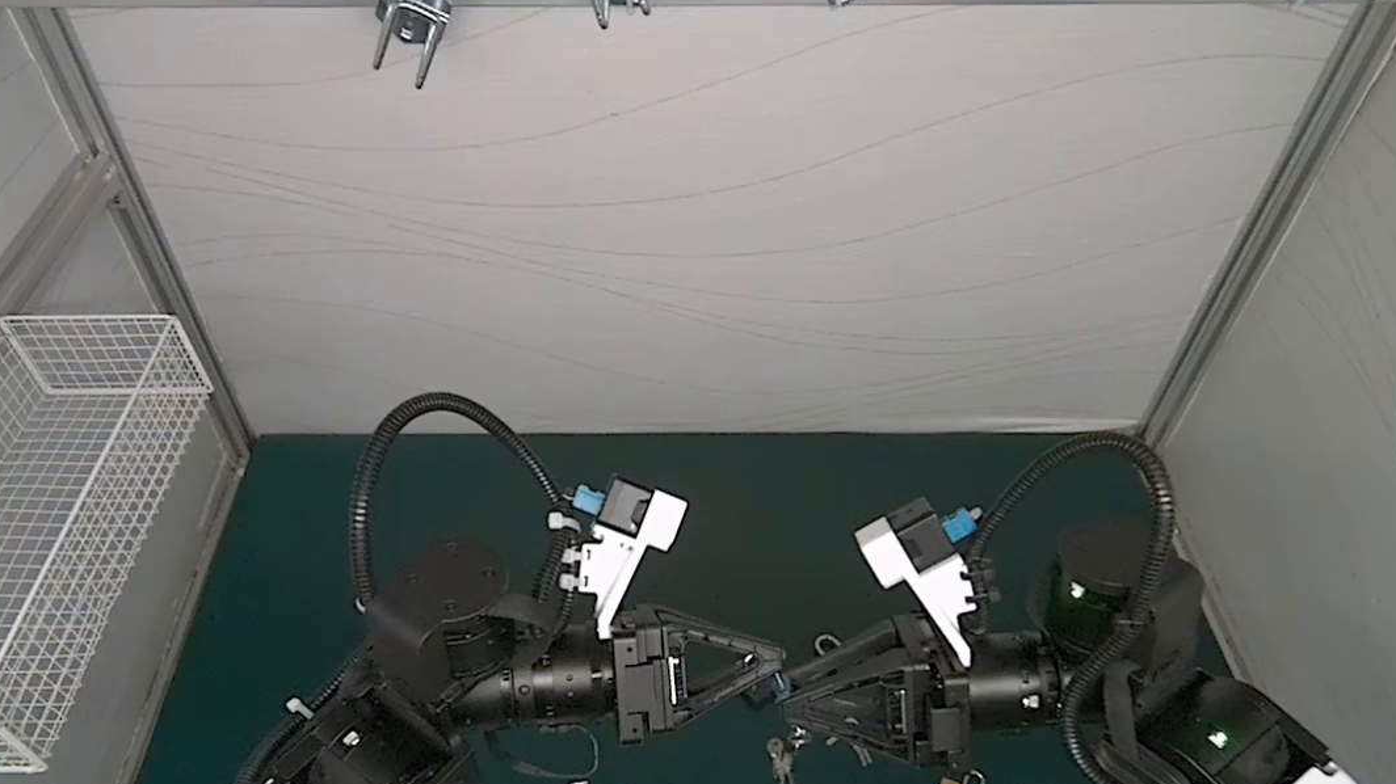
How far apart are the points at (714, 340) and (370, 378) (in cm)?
42.6
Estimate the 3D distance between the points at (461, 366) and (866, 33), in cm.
58.6
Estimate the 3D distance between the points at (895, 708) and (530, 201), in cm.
68.7
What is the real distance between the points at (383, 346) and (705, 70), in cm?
49.7
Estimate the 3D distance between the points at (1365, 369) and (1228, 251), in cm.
22.8
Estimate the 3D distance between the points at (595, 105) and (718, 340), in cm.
33.6
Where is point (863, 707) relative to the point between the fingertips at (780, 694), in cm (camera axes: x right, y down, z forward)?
5.4, 1.0, 1.3
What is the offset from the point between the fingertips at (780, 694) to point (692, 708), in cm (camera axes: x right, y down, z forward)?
-5.5, 0.2, -3.6
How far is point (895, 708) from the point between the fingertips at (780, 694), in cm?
7.0
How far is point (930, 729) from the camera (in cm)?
55.1
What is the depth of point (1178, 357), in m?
1.177
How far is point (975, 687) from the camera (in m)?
0.548
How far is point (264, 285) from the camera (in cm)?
107.7
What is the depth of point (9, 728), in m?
0.569
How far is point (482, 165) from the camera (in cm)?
98.0
